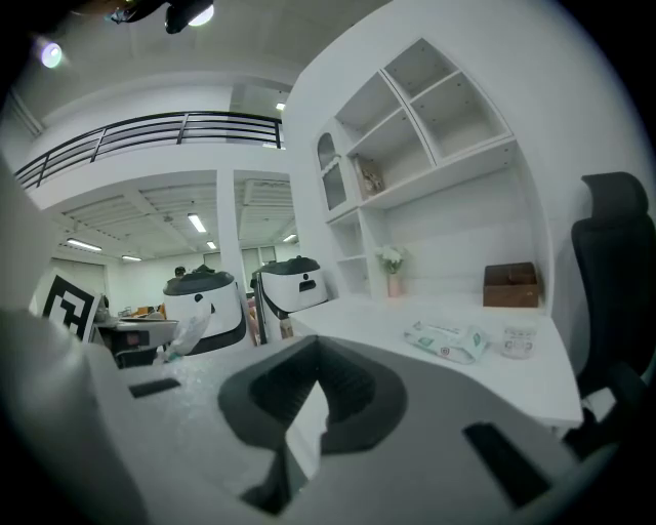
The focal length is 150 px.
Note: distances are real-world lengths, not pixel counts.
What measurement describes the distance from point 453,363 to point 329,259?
4.100 feet

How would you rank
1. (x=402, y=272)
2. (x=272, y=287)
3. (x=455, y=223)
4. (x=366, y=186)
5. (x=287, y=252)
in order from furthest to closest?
(x=287, y=252) > (x=272, y=287) > (x=402, y=272) > (x=366, y=186) > (x=455, y=223)

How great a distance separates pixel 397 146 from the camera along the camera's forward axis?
0.69 meters

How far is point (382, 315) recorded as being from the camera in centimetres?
57.9

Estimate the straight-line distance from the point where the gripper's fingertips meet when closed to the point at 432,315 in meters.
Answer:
0.55

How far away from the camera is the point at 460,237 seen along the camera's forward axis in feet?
1.83

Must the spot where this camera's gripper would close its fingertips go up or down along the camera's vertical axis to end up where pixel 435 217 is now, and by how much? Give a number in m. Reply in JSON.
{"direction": "up", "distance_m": 0.271}

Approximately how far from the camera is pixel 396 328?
0.45 m

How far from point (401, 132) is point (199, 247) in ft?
15.76

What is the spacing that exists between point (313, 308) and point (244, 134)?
270.8cm

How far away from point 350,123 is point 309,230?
1093 mm

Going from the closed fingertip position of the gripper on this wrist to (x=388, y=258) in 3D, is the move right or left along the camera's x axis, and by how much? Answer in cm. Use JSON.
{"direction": "right", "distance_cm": 32.7}

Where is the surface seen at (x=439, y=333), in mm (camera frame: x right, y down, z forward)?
(270, 165, 289)

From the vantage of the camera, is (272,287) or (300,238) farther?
(300,238)

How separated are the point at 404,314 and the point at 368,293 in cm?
40.8

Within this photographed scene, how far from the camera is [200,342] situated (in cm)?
72.2

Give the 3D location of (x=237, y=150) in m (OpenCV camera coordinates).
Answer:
(-1.108, -1.461, 1.600)

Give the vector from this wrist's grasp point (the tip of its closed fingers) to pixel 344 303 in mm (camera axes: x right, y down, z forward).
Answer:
(133, 176, 743)

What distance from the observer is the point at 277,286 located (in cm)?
116.3

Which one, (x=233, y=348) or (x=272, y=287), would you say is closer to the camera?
(x=233, y=348)

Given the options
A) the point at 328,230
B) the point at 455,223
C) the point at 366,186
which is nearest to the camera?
the point at 455,223

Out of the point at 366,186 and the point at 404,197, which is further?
the point at 366,186

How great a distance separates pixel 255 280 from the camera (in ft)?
4.46

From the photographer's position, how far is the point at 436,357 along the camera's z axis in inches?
10.55

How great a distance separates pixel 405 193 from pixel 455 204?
0.800 feet

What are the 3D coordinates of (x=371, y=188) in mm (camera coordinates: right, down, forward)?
(266, -403, 771)

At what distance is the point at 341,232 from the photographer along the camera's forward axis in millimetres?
1019
